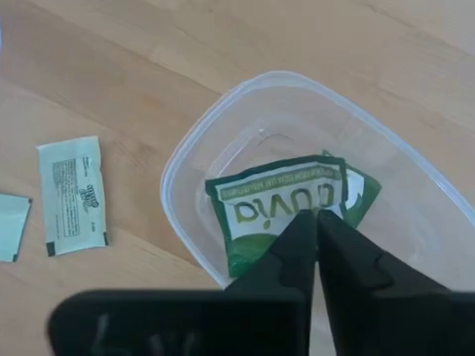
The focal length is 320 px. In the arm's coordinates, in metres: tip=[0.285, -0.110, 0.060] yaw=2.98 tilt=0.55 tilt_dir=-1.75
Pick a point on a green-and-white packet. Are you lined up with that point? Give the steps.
Green-and-white packet: at (277, 214)
Where the gripper would land: (302, 234)
Offset right in the image ≈ -0.013 m
Offset up in the image ≈ 0.006 m
Image right, in the arm's axes = (cos(yaw), sin(yaw)) = (cos(2.98), sin(2.98)) = (-0.987, 0.161)
Image up, in the arm's axes = (-sin(yaw), cos(yaw)) = (-0.161, -0.987)
Move = offset right * image right + offset up * image up = -0.013 * (-0.987, 0.161) + 0.006 * (-0.161, -0.987) = (0.012, -0.008) m
Target = tip + move = (0.285, -0.110) + (0.012, -0.008) = (0.297, -0.118) m
Distance to move = sqrt(0.012^2 + (-0.008)^2) = 0.014 m
Lined up (within 0.02 m)? 0.014 < 0.02, so yes
